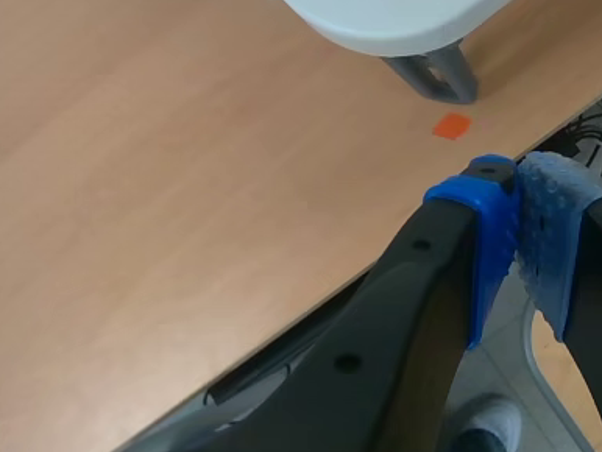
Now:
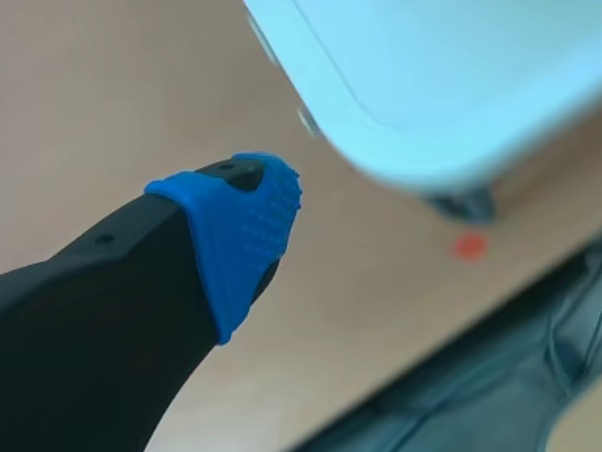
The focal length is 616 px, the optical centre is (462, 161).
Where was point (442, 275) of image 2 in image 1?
[426, 156]
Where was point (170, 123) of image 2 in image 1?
[134, 10]
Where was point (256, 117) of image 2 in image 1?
[224, 0]
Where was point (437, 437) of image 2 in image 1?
hidden
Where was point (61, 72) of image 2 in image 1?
out of view
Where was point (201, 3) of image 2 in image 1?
out of view
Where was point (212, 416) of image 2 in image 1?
[205, 302]
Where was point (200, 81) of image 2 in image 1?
out of view
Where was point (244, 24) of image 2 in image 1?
out of view
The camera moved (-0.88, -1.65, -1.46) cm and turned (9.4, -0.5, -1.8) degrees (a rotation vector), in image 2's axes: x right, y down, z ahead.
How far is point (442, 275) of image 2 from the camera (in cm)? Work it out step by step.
Same point in image 1: (426, 156)
Lens distortion: small
Without the rotation = (426, 156) rotated by (-9.4, 0.5, 1.8) degrees = (430, 257)
Parallax in y = 257 - 275 = -18 px
Pixels from centre = 257 - 161 = 96 px
Depth = (focal length · move down - pixels from centre · move ahead) / parallax = (616 · (-1.65) - 96 · (-1.46)) / (-18) = (-1016.4 - (-140.16)) / (-18) = -876.24 / (-18) = 48.7 cm
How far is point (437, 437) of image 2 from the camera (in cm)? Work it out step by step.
Same point in image 1: hidden, so can't triangulate
Depth by eye ≈ 110.2 cm
